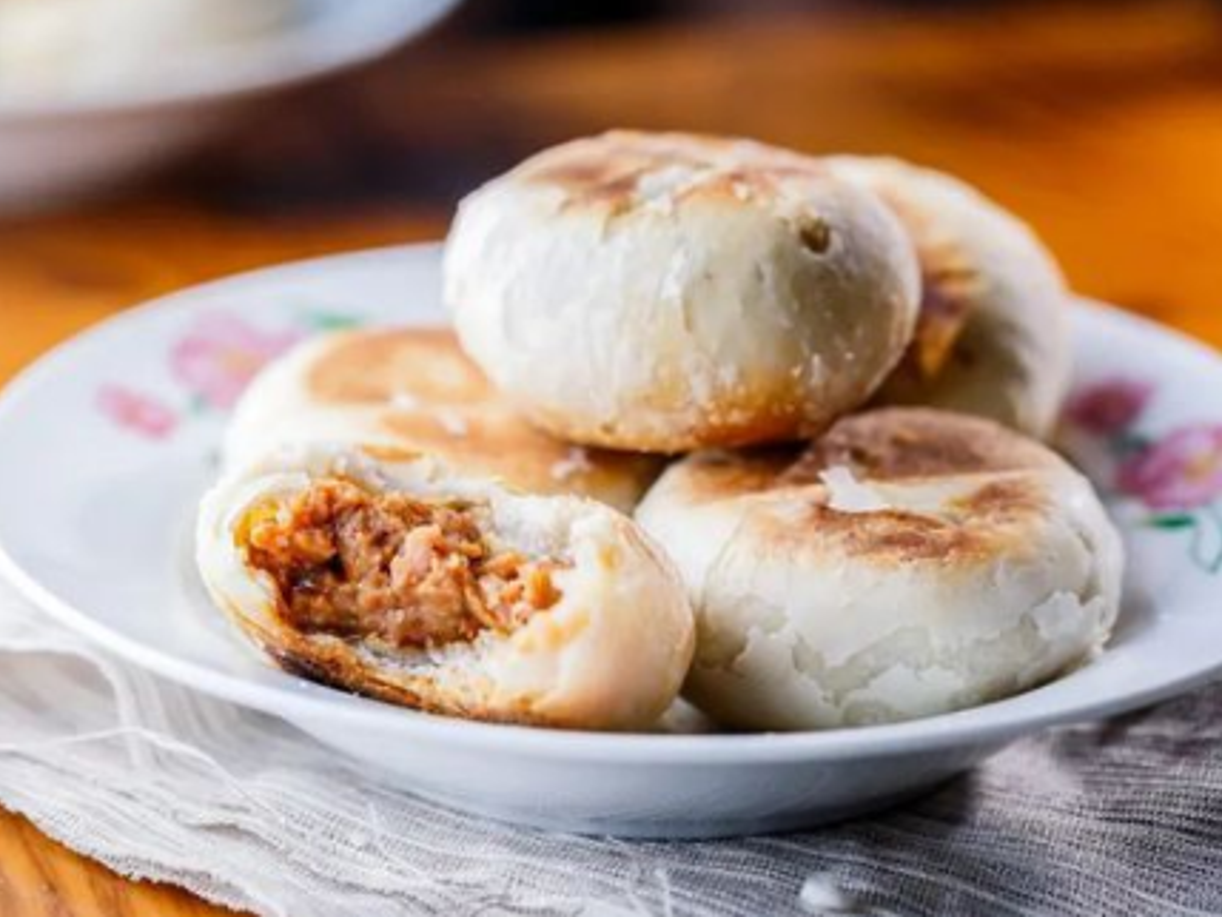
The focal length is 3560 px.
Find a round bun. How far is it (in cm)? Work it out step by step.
Location: (448, 590)
Edges: (203, 528), (687, 653)
Apparent size = sqrt((687 - 203)^2 + (653 - 528)^2) = 500 px
Physical size: about 7.0 cm
Depth = focal length * physical size / apparent size = 3560 * 7.0 / 500 = 49.8 cm
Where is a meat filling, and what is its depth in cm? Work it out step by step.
Location: (391, 568)
Edges: (246, 539), (556, 599)
Apparent size = sqrt((556 - 246)^2 + (599 - 539)^2) = 316 px
Physical size: about 4.5 cm
Depth = focal length * physical size / apparent size = 3560 * 4.5 / 316 = 50.7 cm
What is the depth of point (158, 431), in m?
0.594
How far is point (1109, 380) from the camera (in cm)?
60.8
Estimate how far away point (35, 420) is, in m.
0.579
